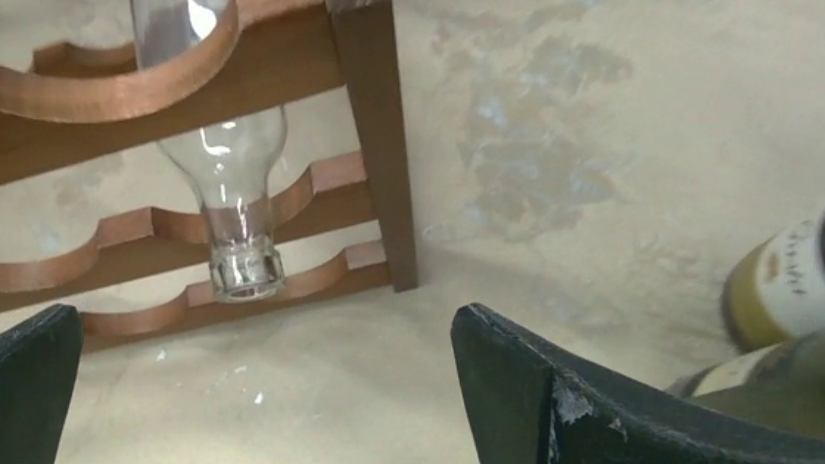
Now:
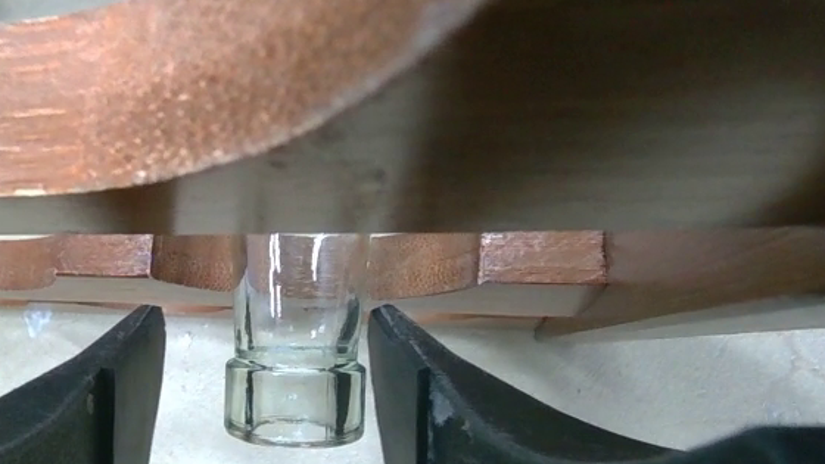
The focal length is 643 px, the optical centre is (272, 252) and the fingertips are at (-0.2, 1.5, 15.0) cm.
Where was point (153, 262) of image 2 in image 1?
[154, 228]
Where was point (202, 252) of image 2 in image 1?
[176, 223]
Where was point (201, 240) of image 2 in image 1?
[178, 216]
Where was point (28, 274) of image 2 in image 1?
[74, 271]
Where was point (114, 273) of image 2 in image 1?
[133, 238]
